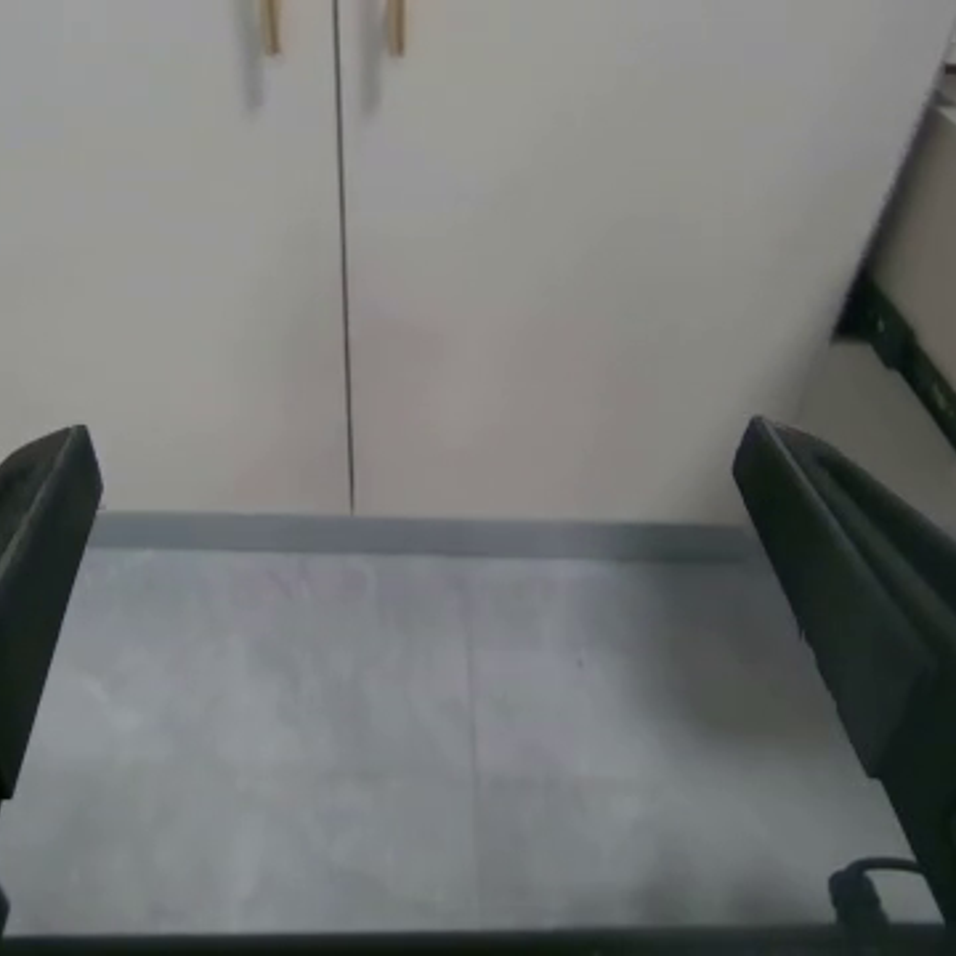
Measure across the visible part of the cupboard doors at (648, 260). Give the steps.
Actual size ≈ 41.2 cm
Opposite edges: (346, 260), (856, 260)
Size in the image = 856 - 346 = 510 px
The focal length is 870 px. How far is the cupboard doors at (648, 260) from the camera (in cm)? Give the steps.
Distance = focal length · actual size / size in the image = 870 · 41.2 / 510 = 70.3 cm
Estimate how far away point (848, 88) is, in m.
0.60
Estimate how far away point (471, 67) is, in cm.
60.4
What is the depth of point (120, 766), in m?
0.82
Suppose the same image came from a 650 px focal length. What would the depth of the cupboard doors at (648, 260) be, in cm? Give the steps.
Distance = focal length · actual size / size in the image = 650 · 41.2 / 510 = 52.5 cm
